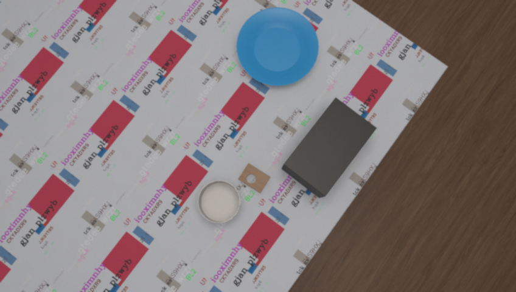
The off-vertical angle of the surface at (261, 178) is 90 deg.
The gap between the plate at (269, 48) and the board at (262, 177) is 19.2 cm.
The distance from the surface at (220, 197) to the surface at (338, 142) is 30.2 cm.
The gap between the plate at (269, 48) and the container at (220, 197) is 25.1 cm.
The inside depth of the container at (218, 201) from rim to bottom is 4.6 cm.
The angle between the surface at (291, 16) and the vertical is 59 deg.
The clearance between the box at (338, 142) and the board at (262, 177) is 3.2 cm.
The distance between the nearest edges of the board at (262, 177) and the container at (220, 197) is 2.1 cm.
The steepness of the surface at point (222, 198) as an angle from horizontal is 0 deg.
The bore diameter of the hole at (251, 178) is 2.2 cm.
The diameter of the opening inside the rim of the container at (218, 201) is 9.2 cm.
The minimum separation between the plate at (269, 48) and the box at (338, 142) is 9.2 cm.
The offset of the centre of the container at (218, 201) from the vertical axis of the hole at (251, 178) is 9.0 cm.
